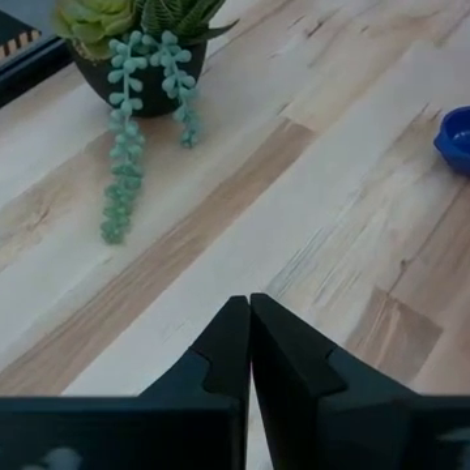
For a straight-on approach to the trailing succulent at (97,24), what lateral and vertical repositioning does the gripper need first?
Left 3.3 inches and up 3.7 inches
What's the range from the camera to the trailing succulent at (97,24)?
~10.9 inches
